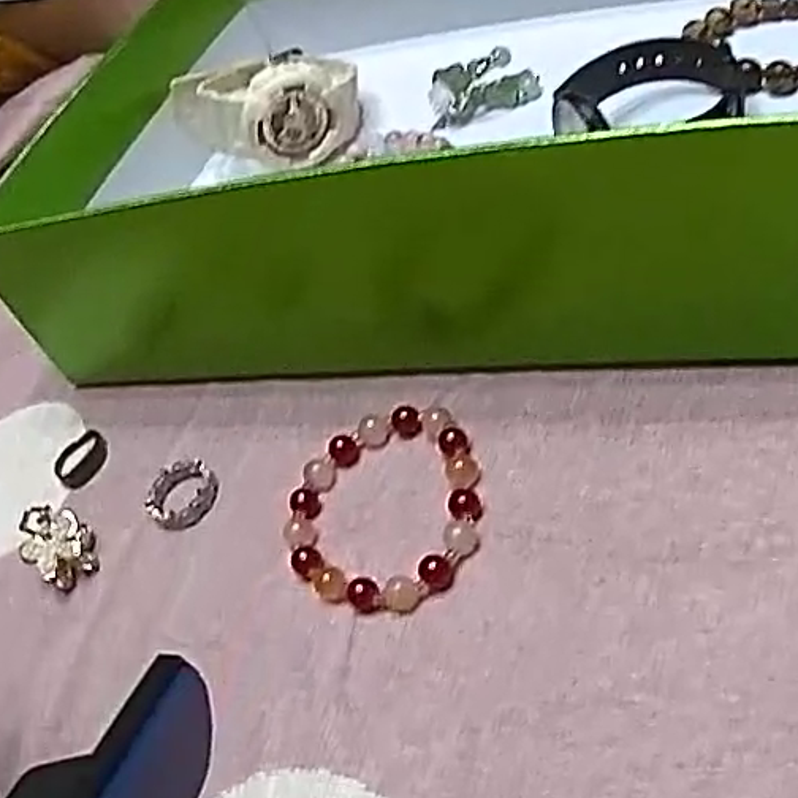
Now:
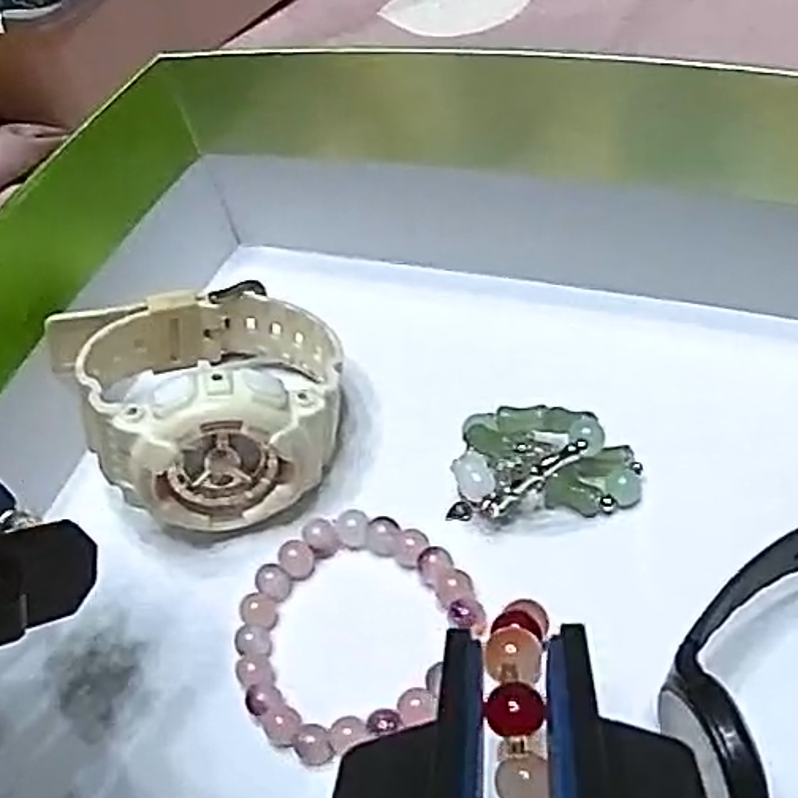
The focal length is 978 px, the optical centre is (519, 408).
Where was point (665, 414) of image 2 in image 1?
[552, 50]
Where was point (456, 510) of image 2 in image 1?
[437, 124]
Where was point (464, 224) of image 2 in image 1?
[417, 1]
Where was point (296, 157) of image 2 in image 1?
out of view
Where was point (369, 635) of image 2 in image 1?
hidden
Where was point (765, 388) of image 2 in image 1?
[609, 36]
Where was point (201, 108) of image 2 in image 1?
out of view
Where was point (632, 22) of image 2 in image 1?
out of view
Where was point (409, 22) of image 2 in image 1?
out of view
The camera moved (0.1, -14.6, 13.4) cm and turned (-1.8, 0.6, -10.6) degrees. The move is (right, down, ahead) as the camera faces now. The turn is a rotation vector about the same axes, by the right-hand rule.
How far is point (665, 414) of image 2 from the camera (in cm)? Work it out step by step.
Match in image 1: (552, 50)
Lens distortion: too large to triangulate
Depth by eye ≈ 22.9 cm
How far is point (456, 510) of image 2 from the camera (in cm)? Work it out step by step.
Match in image 1: (437, 124)
Lens distortion: too large to triangulate
Depth by eye ≈ 22.0 cm
